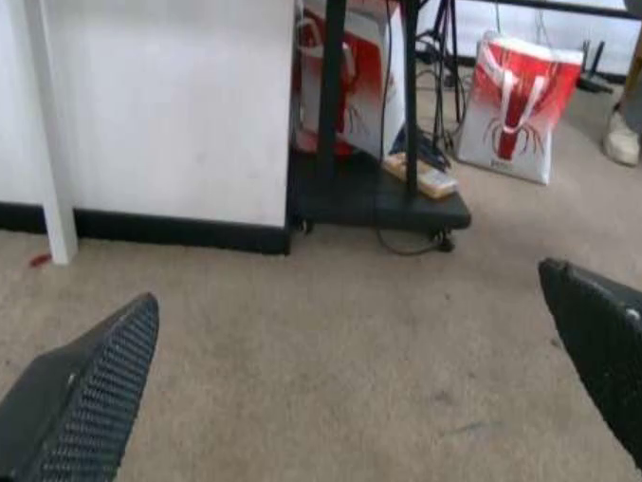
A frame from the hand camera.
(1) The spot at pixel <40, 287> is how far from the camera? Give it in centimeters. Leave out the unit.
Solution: 81.3
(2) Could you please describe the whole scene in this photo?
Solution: The view looks across a beige carpeted floor, with two dark textured gripper fingers at the lower left and right edges. A white panel with a black base strip stands at the left, next to a black wheeled stand holding a bag and a small tan, box-like object. Further back are cables, a white bag with a red lobster-like picture, and part of a person's leg and shoe.
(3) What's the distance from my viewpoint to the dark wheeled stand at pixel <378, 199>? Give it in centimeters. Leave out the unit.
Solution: 105.6
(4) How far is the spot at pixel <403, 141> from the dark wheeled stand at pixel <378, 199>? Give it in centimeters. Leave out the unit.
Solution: 20.1
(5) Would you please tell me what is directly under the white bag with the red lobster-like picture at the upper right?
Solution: The beige carpeted floor
